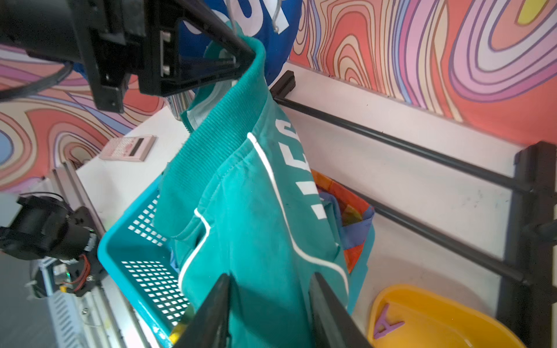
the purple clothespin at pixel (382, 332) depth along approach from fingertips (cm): 10
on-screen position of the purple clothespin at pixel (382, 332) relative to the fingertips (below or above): below
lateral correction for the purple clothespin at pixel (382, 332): right
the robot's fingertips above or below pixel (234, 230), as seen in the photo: below
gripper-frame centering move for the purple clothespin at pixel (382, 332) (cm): right 16, then down 23
